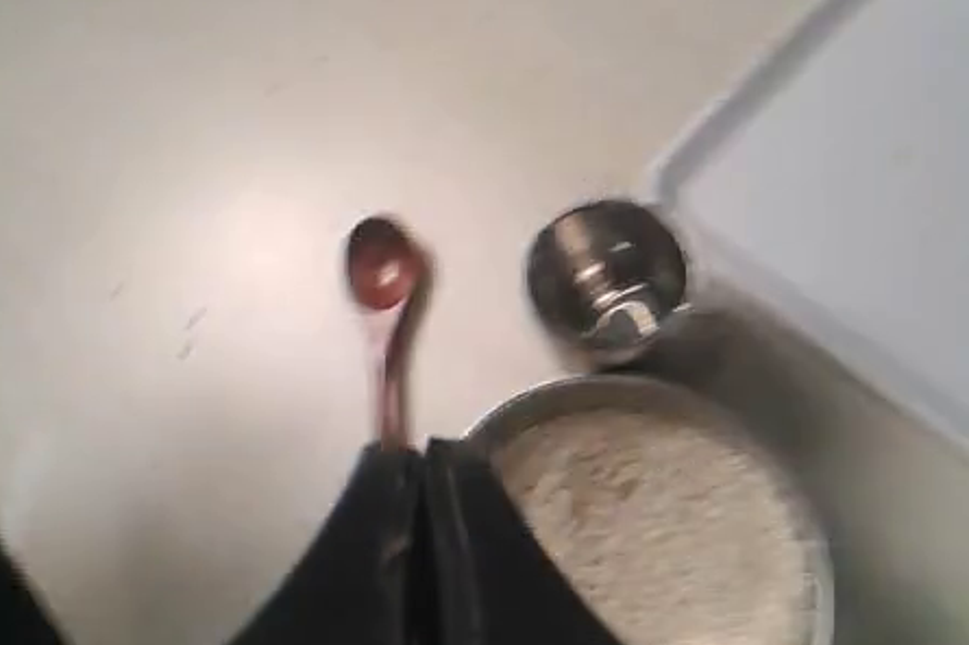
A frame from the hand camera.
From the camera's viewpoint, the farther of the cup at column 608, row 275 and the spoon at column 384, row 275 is the spoon.
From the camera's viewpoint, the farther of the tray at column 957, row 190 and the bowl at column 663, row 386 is the tray.
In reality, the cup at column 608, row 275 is 6.0 cm wide.
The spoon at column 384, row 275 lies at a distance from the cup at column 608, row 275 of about 13.7 cm.
